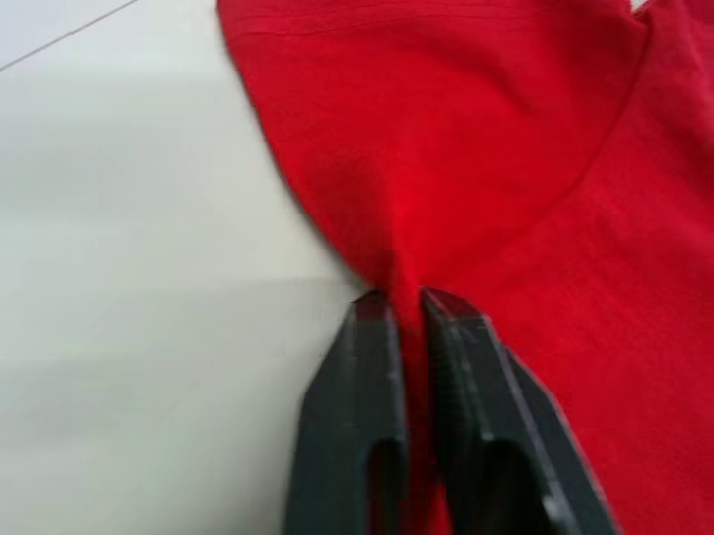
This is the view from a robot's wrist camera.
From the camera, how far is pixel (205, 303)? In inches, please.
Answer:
3.7
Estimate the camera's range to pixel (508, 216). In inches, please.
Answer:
4.4
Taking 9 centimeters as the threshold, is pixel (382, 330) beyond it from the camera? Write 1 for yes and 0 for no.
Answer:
0
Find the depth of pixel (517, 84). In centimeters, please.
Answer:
13.3
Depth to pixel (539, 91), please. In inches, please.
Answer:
5.3
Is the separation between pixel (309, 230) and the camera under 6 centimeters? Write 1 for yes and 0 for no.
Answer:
0
